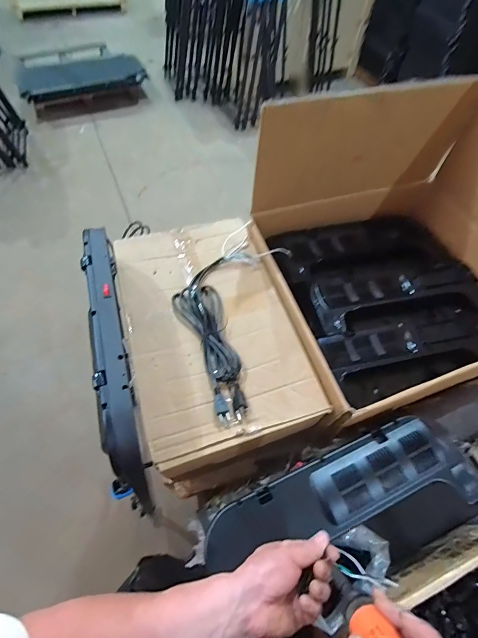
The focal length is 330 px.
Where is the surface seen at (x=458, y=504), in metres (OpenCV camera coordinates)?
(0.519, 0.437, 0.768)

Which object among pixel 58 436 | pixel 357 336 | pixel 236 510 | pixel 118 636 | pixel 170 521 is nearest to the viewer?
pixel 118 636

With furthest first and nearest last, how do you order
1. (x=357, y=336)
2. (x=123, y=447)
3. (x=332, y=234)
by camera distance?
1. (x=332, y=234)
2. (x=357, y=336)
3. (x=123, y=447)

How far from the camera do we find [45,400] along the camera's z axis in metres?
1.700

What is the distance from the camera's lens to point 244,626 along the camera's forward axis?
36.6 cm

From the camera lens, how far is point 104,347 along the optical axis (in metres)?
0.510

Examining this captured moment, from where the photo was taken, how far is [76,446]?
1672mm

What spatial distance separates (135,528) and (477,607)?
1069 mm

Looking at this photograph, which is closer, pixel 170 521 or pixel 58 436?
pixel 170 521

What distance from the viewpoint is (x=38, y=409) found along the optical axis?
1.679 metres

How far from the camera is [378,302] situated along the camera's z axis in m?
0.815

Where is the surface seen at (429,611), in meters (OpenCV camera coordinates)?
(0.366, 0.560, 0.624)

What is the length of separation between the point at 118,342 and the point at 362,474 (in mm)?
465

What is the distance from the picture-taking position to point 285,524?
52.4 centimetres

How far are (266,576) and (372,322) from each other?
601mm

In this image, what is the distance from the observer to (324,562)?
0.417 metres

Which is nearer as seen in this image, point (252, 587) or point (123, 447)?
point (252, 587)

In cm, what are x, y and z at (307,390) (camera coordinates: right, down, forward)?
(13.3, 13.8, 62.8)

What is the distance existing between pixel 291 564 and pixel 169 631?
0.510 feet

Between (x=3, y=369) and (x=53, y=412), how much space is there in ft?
1.090

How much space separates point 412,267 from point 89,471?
1.740 m

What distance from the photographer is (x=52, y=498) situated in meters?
1.581

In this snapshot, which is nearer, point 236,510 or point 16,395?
point 236,510
